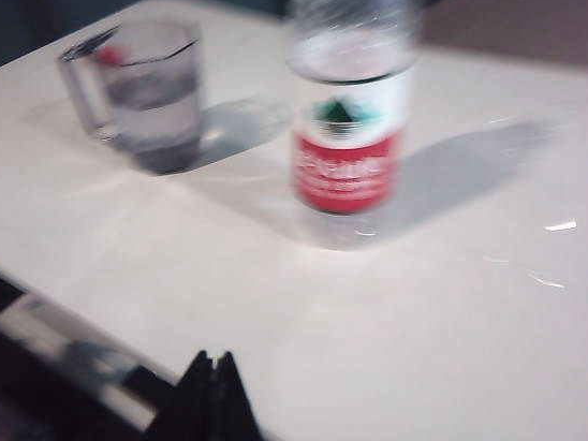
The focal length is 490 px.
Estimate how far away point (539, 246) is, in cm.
32.0
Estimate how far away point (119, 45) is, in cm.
37.4
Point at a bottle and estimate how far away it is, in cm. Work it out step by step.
Position in the image: (356, 87)
Opposite edges: (290, 67), (408, 70)
Size in pixels = √((408 − 290)² + (70 − 67)²) = 118 px
True size ≈ 6.1 cm
Depth = focal length × true size ÷ size in pixels = 490 × 6.1 ÷ 118 = 25.3 cm
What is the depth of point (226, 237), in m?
0.346
